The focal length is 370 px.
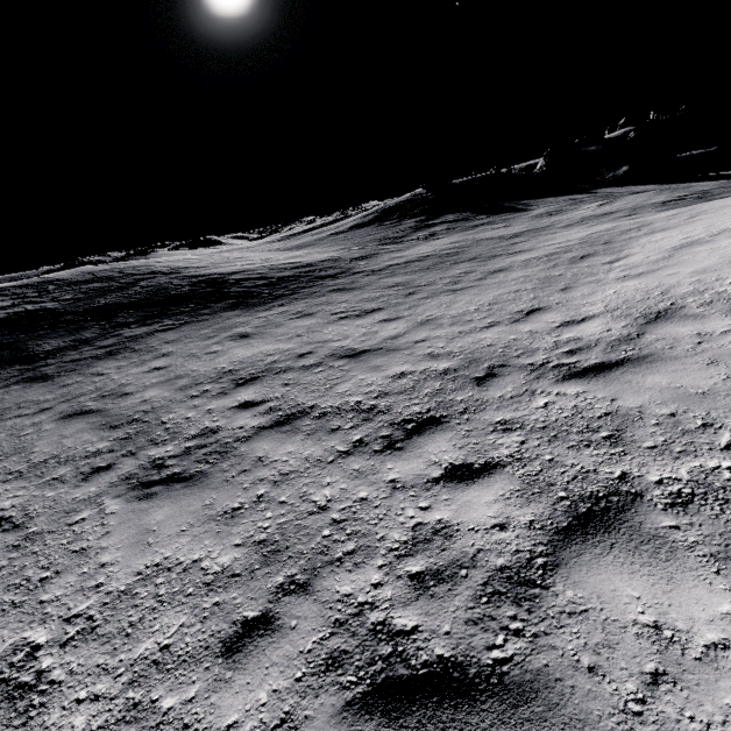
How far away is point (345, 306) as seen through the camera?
11.0 meters

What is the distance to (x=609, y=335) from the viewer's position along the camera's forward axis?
5514 mm

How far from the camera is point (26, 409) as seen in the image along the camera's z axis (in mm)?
8425

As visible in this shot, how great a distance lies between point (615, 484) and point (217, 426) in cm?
534

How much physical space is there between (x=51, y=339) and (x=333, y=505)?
47.6ft

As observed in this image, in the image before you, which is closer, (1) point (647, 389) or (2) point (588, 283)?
(1) point (647, 389)

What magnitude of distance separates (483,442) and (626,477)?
1344 mm

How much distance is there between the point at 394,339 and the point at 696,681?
21.1ft

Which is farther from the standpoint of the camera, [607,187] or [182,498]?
[607,187]

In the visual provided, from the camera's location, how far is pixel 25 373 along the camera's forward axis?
10875mm

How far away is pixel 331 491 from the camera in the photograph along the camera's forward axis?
399cm

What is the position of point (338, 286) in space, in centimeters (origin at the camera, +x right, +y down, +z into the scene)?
(-100, -287, 1356)

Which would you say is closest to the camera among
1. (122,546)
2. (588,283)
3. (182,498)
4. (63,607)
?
(63,607)

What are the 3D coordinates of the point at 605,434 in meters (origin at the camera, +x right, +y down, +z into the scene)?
(2.39, 0.68, 3.70)

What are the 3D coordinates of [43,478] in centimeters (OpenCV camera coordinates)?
(-482, 170, 559)

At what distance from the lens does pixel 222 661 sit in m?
2.64

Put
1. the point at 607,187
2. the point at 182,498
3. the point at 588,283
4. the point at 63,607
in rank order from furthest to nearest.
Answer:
the point at 607,187 → the point at 588,283 → the point at 182,498 → the point at 63,607

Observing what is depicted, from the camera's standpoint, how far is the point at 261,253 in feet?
88.2

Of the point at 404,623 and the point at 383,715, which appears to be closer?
the point at 383,715

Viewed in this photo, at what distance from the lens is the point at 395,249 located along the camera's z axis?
1876cm

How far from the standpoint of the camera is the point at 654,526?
8.84 ft

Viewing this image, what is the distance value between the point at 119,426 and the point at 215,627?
16.9ft

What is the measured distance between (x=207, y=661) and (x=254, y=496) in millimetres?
1681
